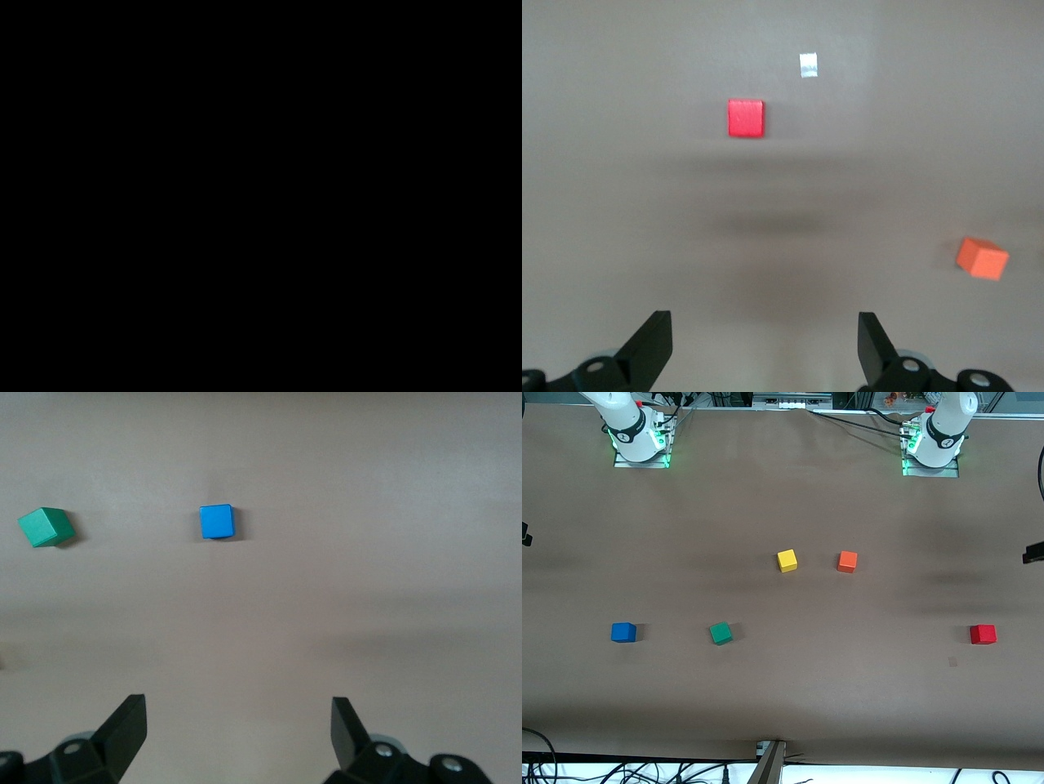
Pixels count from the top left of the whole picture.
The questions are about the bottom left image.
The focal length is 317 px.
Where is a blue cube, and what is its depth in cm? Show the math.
Location: (217, 521)
Edge pixels: (200, 523), (234, 520)
Size in the image = √((234 − 200)² + (523 − 520)²) = 34 px
True size ≈ 5.4 cm
Distance = focal length × true size / size in the image = 317 × 5.4 / 34 = 50.3 cm
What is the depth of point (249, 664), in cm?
59.0
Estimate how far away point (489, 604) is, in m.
0.56
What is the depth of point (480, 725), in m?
0.60
